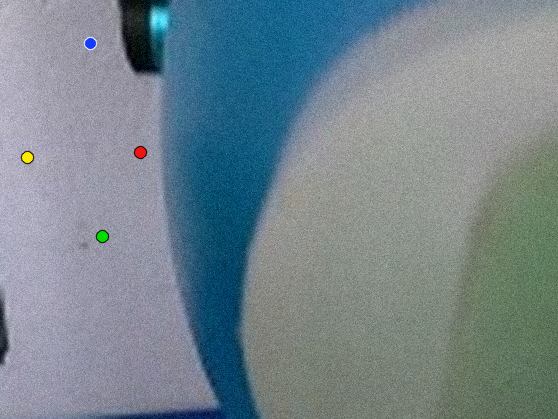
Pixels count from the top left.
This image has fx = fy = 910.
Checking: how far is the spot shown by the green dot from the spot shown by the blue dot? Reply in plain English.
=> Straight-line distance, the spot shown by the green dot to the spot shown by the blue dot: 6.3 centimetres.
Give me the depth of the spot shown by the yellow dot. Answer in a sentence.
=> Seen from the camera, the spot shown by the yellow dot lies at a depth of 29.3 centimetres.
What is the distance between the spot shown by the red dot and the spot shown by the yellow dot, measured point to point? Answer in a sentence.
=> The distance separating the spot shown by the red dot and the spot shown by the yellow dot is roughly 3.6 centimetres.
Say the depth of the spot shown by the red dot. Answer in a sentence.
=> The depth of the spot shown by the red dot is 29.1 centimetres.
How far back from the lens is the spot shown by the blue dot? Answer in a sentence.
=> The camera sees the spot shown by the blue dot at a depth of 28.0 centimetres.
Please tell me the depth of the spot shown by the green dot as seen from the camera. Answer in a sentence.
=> The distance between the lens and the spot shown by the green dot is 30.1 centimetres.
